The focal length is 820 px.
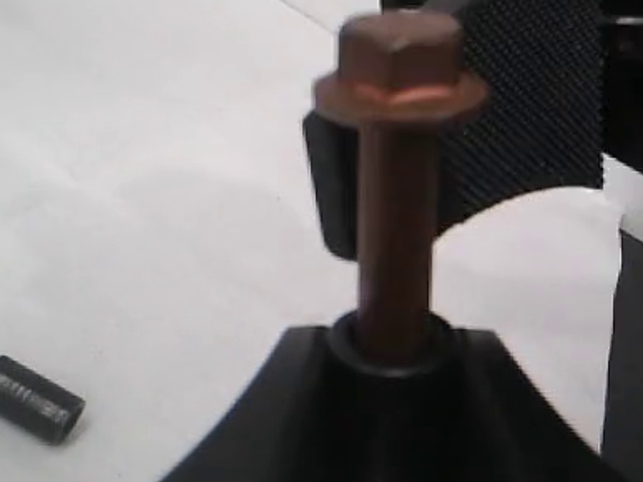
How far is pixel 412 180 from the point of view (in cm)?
9.1

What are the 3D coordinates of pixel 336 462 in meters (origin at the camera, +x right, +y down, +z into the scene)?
(0.002, 0.028, 0.108)

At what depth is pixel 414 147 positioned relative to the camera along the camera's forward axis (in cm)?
8.9

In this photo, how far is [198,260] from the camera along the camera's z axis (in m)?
0.40

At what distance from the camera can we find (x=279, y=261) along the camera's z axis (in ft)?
1.37

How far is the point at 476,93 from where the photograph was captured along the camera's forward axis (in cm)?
8.6

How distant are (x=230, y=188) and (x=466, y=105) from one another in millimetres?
371

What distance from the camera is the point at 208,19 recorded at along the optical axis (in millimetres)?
605

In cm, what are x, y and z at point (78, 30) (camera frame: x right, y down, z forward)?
(-15.0, -13.1, 51.4)

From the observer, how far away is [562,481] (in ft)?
0.26

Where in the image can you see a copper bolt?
[399,177]

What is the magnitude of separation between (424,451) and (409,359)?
0.47 inches

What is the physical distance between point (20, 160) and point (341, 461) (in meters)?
0.33

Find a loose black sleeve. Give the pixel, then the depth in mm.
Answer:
(27, 403), 287 mm

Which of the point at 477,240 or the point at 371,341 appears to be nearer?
the point at 371,341

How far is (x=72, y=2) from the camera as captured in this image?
0.54 meters

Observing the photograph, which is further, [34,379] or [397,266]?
[34,379]

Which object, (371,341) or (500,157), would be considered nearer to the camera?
(371,341)

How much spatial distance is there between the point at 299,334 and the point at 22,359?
0.751 feet
